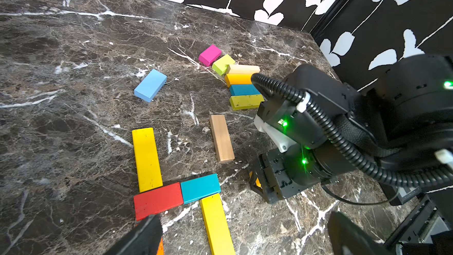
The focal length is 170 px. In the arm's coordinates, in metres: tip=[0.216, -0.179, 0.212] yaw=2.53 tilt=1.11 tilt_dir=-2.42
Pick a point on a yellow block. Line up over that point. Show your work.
Yellow block: at (146, 160)
Going straight down, the gripper lands at: (182, 236)
Offset right in the picture ≈ -0.071 m
Offset up in the picture ≈ 0.089 m
Picture right, in the arm's axes = (cos(yaw), sin(yaw)) = (cos(2.53), sin(2.53)) = (-0.819, 0.574)
Picture up, in the arm's axes = (-sin(yaw), cos(yaw)) = (-0.574, -0.819)
Move = offset right × picture right + offset up × picture up = -0.071 × (-0.819, 0.574) + 0.089 × (-0.574, -0.819) = (0.007, -0.114) m
Target = tip + move = (0.216, -0.179) + (0.007, -0.114) = (0.223, -0.293) m
Length of the move = √(0.007² + (-0.114)²) = 0.114 m
Lined up already (within 0.02 m)? 0.114 ≥ 0.02, so no
